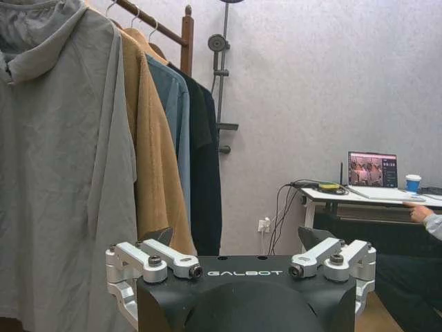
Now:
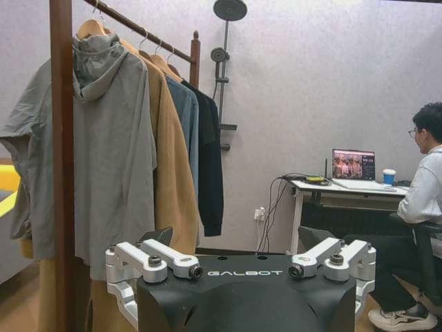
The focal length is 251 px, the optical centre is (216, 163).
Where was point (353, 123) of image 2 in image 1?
[371, 122]
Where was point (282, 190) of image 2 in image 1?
[290, 199]
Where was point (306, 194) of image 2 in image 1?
[319, 203]
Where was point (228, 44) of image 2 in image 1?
[229, 32]
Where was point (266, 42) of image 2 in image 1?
[272, 30]
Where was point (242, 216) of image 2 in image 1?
[244, 227]
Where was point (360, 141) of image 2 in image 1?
[379, 142]
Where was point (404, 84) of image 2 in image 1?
[429, 77]
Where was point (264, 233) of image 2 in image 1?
[270, 247]
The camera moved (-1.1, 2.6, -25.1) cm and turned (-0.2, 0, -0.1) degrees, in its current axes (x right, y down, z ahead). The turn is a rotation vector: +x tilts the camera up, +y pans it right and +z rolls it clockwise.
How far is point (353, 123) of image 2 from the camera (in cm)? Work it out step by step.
Same point in image 1: (371, 122)
Lens distortion: small
Without the rotation = (371, 122) rotated by (0.2, 0, 0.1) degrees = (371, 121)
Shift in x = 371 − 353 = 18 px
Pixels from centre = 371 − 216 = 155 px
Depth = (focal length × move right − pixels from centre × move ahead) ÷ shift = (251 × (-1.1) − 155 × (-25.1)) ÷ 18 = (-276.1 − (-3890.5)) ÷ 18 = 3614.4 ÷ 18 = 200.8 cm
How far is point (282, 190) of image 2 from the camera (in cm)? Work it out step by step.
Same point in image 1: (290, 199)
Lens distortion: small
Without the rotation = (290, 199) rotated by (0.2, 0, 0.1) degrees = (290, 198)
Shift in x = 290 − 282 = 8 px, too small to triangulate
Depth ≈ 203.1 cm
